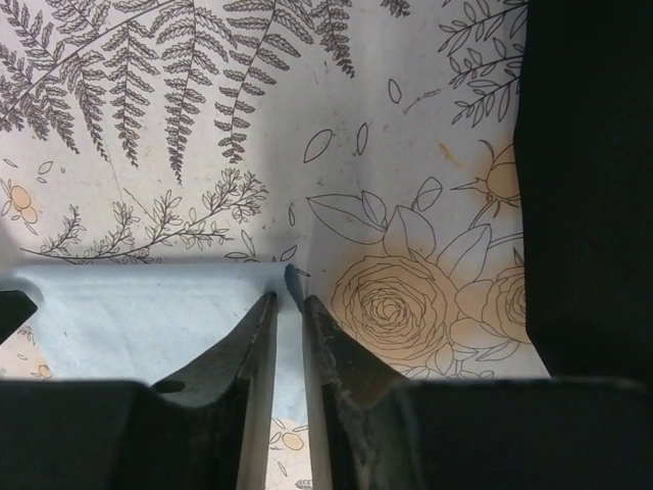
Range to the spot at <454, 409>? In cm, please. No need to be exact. 3 cm
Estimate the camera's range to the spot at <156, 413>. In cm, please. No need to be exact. 4 cm
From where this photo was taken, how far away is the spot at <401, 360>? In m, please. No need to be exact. 0.15 m
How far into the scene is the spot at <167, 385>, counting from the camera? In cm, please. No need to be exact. 7 cm
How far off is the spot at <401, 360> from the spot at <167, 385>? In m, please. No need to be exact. 0.10 m
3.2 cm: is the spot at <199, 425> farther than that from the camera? yep
